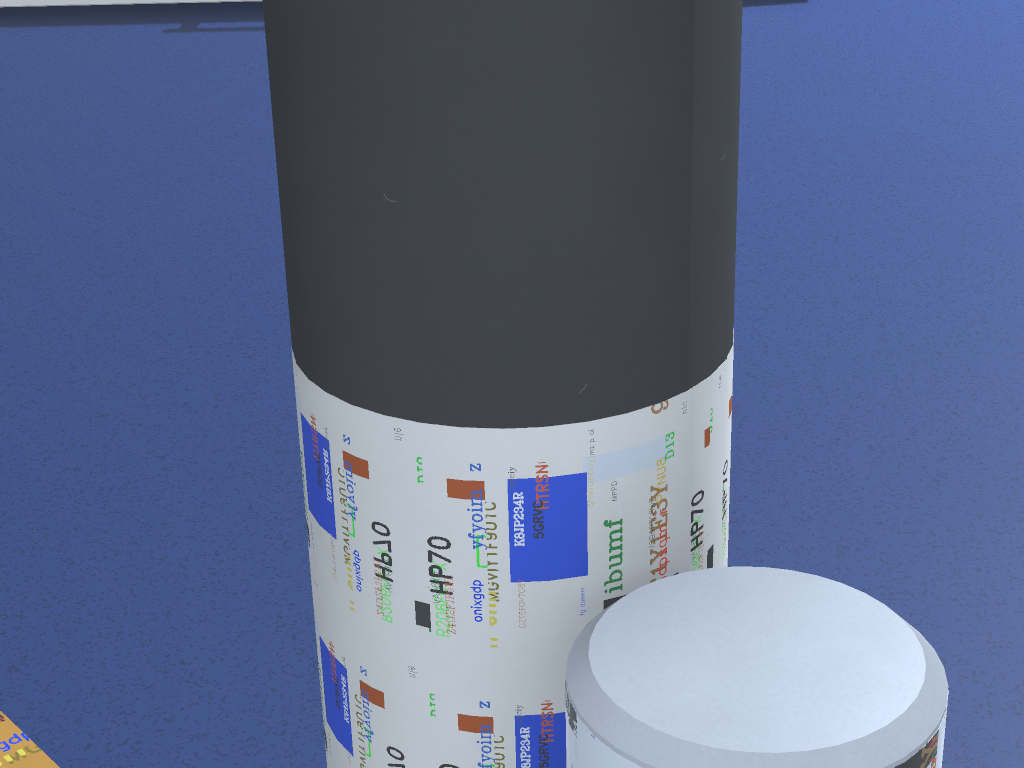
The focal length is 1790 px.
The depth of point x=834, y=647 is 12.3 inches.
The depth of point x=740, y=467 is 25.1 inches.
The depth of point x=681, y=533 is 13.5 inches.
